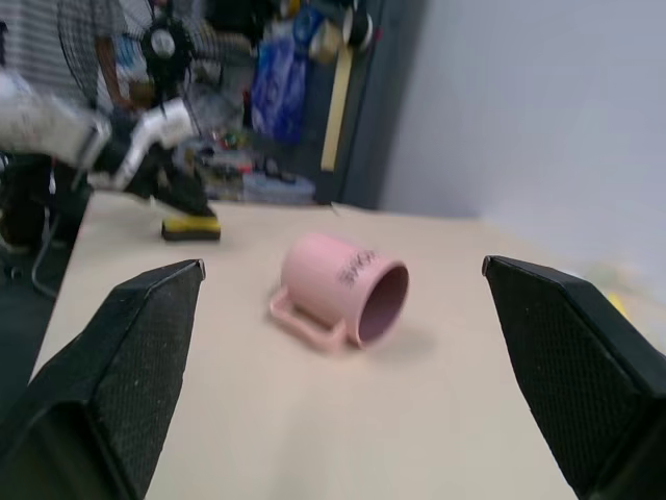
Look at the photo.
[request] From the camera's point of view, which is nearer: the mug or point (330, 38)?
[reply] Looks like the mug.
